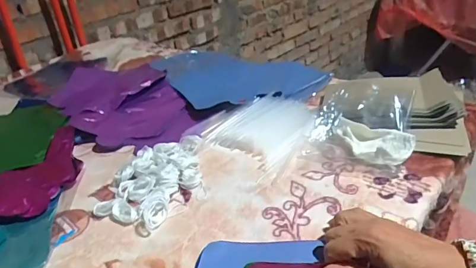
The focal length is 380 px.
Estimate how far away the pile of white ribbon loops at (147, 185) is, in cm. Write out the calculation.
Edge pixels: (114, 220), (201, 138)
True size: about 16.0 cm
Size in the image = sqrt((201 - 114)^2 + (220 - 138)^2) = 120 px
Distance from the camera = focal length * true size / size in the image = 380 * 16.0 / 120 = 50.7 cm
